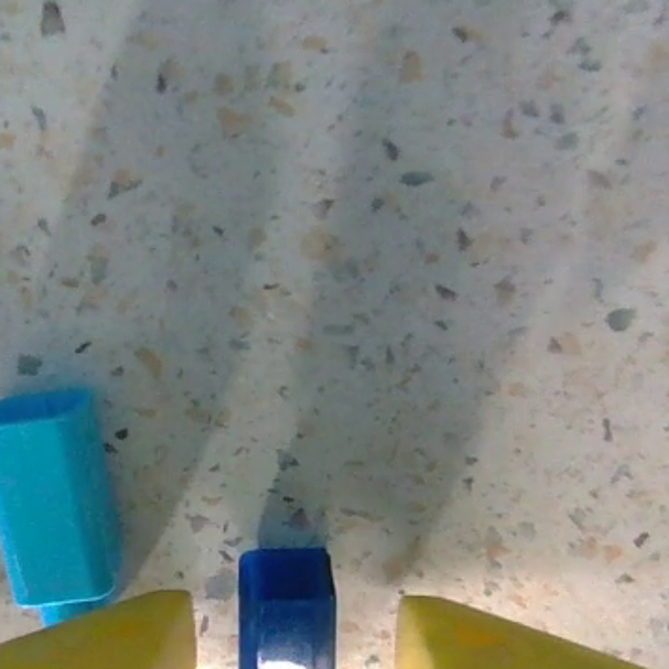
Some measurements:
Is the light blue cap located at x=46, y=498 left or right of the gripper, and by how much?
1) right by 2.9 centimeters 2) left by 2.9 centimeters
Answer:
2
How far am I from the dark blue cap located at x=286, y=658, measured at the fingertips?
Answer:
0.5 centimeters
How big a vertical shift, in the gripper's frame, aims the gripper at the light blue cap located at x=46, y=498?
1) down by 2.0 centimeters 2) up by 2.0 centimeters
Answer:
2
